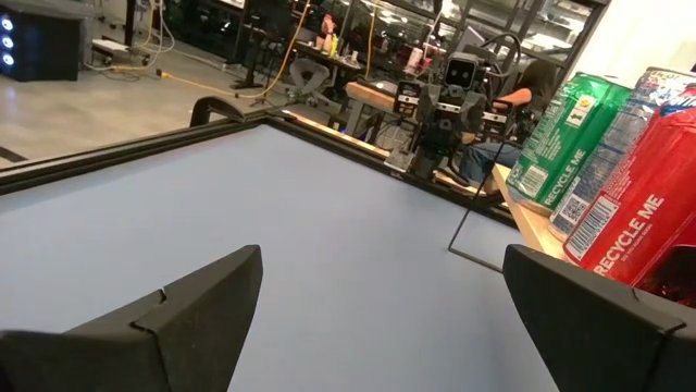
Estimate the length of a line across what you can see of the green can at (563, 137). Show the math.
Real span ≈ 12.7 cm
Edges: (521, 201), (603, 78)
Span in the image = sqrt((603 - 521)^2 + (201 - 78)^2) = 148 px
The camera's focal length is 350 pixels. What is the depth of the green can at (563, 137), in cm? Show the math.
Depth = focal length * real span / span in the image = 350 * 12.7 / 148 = 30.0 cm
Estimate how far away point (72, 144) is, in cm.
203.6
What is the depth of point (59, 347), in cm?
4.2
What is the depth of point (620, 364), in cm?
6.6
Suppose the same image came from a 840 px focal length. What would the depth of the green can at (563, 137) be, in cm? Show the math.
Depth = focal length * real span / span in the image = 840 * 12.7 / 148 = 72.1 cm
